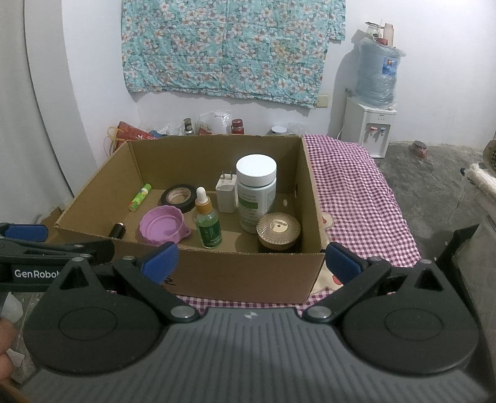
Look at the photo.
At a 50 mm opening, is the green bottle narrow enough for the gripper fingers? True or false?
True
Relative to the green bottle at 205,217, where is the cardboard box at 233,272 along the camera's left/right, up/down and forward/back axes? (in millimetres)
Right by 47 mm; down by 47 mm; back by 93 mm
